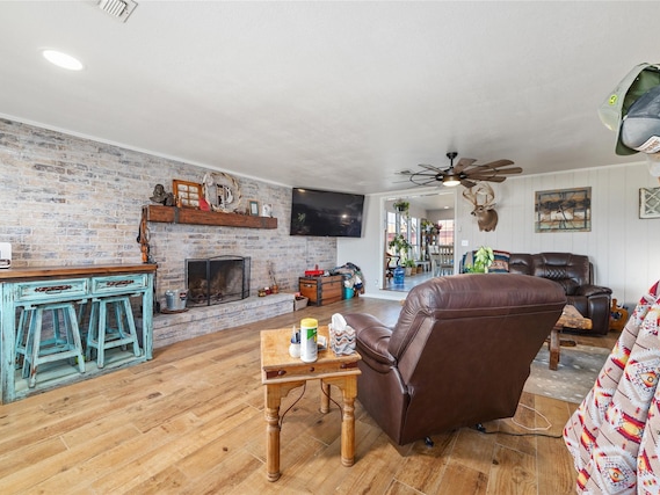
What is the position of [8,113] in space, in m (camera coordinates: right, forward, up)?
(-2.88, 2.64, 1.21)

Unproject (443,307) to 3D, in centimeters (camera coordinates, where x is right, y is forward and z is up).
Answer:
(50, 127, -26)

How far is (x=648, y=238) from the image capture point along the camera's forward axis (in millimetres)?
4076

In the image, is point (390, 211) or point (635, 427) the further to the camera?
point (390, 211)

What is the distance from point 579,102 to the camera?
92.4 inches

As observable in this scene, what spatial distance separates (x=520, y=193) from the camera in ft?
16.4

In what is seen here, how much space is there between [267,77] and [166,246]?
9.08ft

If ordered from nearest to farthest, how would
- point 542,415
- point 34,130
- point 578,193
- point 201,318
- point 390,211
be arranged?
point 542,415
point 34,130
point 201,318
point 578,193
point 390,211

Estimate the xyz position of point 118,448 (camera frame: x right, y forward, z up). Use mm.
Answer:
(-1235, 1718, -1176)

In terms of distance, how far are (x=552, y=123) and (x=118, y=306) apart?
15.2 feet

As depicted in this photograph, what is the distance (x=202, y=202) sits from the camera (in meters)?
4.16

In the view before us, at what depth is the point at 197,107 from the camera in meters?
2.50

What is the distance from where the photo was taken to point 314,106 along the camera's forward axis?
2472 millimetres

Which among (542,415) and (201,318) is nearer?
(542,415)

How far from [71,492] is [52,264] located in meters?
2.38

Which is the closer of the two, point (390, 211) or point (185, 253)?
point (185, 253)

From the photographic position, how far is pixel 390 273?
317 inches

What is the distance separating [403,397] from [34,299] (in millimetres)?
2802

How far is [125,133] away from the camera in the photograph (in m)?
3.11

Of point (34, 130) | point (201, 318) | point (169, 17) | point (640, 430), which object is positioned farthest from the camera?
point (201, 318)

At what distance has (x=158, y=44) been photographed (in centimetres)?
172

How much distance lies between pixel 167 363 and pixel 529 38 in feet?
12.5

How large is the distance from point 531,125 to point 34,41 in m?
3.86
